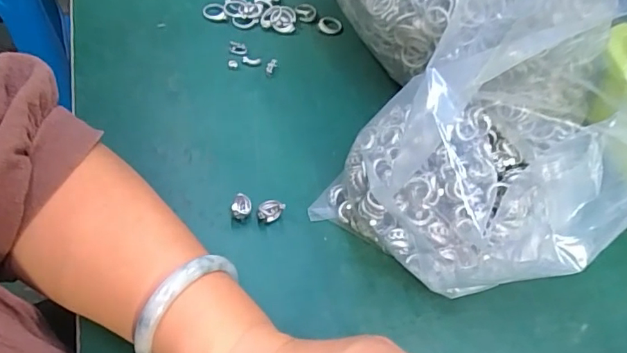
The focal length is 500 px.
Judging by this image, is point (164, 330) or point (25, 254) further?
point (25, 254)

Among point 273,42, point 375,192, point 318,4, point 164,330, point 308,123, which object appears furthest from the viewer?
point 318,4

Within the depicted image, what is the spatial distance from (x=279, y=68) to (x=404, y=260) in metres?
0.216

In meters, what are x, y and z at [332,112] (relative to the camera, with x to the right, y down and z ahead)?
(0.015, -0.052, 0.420)

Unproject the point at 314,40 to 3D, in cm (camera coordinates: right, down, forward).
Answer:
(-0.1, -12.6, 47.6)

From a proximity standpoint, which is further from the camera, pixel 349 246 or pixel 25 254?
pixel 349 246

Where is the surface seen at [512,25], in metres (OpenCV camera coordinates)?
(0.126, -0.096, 0.339)

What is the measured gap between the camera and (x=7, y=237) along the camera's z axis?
238 millimetres

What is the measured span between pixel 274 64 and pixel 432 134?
0.169 metres

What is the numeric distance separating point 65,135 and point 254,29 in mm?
242

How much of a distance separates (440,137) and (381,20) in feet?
0.332

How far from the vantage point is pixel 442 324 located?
0.325 m

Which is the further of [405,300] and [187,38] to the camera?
[187,38]

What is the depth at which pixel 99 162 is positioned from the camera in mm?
270

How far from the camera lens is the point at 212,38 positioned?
1.479 ft

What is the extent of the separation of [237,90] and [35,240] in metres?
0.218

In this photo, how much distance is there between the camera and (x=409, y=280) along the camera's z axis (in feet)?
1.109

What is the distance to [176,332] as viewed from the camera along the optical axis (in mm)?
223

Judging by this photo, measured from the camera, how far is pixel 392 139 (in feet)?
1.105

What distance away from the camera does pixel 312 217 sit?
0.355 meters

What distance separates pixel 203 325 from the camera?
0.224m

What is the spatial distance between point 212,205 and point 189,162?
0.042 m

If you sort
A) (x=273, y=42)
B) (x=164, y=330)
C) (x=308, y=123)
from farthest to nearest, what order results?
(x=273, y=42)
(x=308, y=123)
(x=164, y=330)
